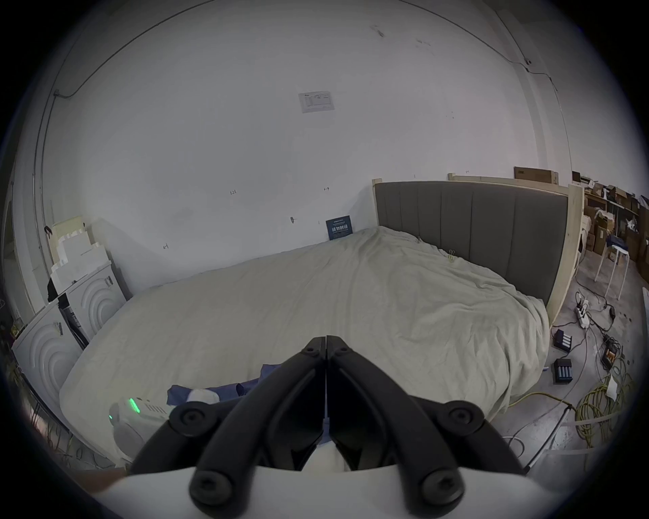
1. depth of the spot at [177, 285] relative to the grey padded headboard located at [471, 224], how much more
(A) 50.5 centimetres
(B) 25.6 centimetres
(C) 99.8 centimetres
(A) 50.5 centimetres
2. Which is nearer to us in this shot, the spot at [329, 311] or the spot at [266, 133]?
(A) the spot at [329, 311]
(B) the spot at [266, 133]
(A) the spot at [329, 311]
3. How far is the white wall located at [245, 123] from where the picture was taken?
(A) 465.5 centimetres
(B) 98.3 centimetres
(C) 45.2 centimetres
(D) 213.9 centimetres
(B) 98.3 centimetres
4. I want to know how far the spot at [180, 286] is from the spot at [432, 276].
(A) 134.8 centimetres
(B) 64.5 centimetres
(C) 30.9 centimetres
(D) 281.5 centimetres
(A) 134.8 centimetres
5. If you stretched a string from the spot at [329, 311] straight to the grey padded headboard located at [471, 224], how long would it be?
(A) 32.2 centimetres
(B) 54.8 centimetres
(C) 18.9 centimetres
(B) 54.8 centimetres
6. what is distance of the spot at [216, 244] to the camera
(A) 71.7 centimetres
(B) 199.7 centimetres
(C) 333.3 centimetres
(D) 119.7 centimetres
(D) 119.7 centimetres
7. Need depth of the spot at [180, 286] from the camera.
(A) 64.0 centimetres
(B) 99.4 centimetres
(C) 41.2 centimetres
(B) 99.4 centimetres
